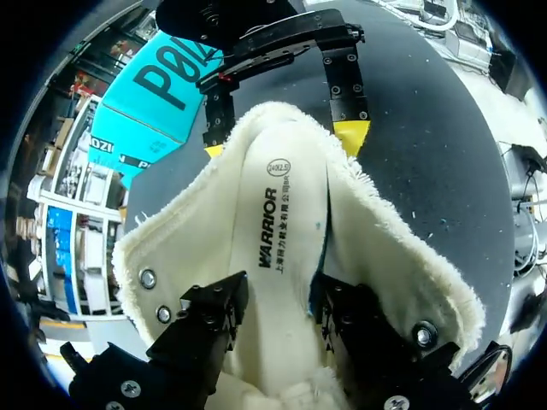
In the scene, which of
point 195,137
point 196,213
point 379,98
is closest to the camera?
point 196,213

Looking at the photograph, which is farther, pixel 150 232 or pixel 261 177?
pixel 261 177

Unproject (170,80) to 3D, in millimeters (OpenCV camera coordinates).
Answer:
(-165, -198, 186)

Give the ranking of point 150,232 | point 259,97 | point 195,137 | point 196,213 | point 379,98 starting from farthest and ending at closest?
1. point 195,137
2. point 259,97
3. point 379,98
4. point 196,213
5. point 150,232

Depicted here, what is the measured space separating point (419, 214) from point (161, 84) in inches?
13.09

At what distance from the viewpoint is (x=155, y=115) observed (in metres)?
0.18

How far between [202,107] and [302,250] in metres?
0.27

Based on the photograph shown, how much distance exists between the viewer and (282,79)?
0.16 meters

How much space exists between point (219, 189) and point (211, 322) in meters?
0.07

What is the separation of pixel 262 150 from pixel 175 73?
0.810 ft

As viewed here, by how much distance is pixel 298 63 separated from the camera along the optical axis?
159mm

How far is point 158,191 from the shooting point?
241 millimetres

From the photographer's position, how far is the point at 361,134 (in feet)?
0.30

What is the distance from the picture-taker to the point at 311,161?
102 millimetres

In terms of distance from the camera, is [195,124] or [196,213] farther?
[195,124]

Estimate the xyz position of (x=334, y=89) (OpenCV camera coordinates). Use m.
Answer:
(0.034, -0.074, 0.089)

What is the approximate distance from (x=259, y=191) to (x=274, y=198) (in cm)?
1.2

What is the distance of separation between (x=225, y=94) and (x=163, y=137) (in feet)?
0.50

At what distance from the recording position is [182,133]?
0.23m

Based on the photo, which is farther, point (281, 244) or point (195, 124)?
point (195, 124)

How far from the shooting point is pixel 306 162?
4.06 inches

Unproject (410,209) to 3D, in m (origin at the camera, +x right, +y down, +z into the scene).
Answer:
(0.084, 0.000, 0.093)

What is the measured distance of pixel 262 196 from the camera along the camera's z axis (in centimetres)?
11.4
